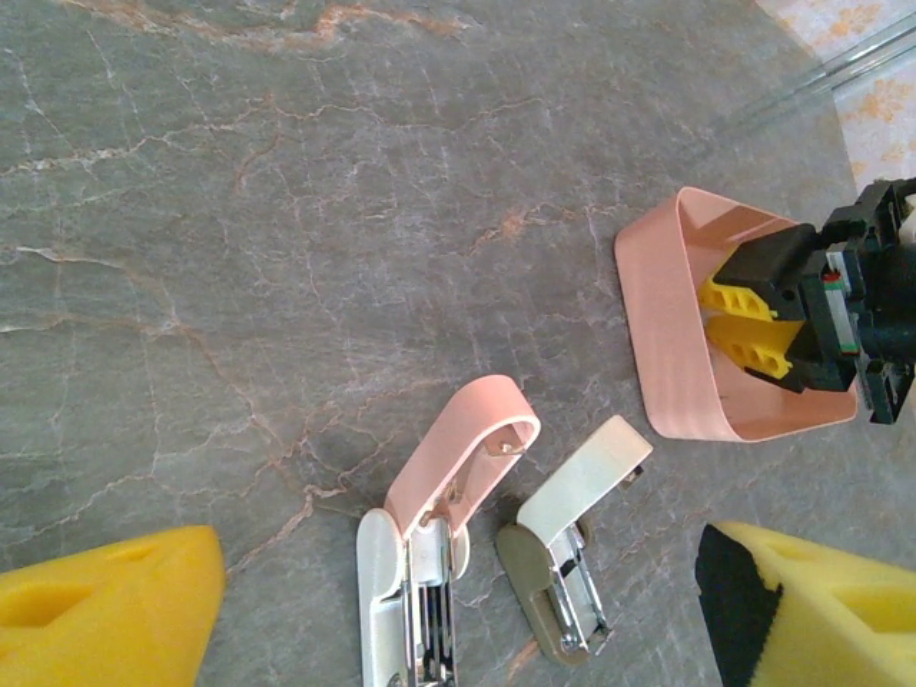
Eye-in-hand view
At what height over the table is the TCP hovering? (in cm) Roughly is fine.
9 centimetres

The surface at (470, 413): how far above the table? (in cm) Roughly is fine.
6 centimetres

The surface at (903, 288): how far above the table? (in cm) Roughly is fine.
11 centimetres

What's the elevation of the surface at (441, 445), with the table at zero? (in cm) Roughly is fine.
5 centimetres

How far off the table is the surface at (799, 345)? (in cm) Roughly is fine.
6 centimetres

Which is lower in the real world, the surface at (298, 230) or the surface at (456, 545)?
the surface at (298, 230)

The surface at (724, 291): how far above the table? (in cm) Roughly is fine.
4 centimetres

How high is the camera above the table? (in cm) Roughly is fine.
17 centimetres

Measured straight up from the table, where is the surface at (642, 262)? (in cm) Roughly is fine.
2 centimetres

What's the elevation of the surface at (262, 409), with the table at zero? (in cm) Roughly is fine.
0 centimetres

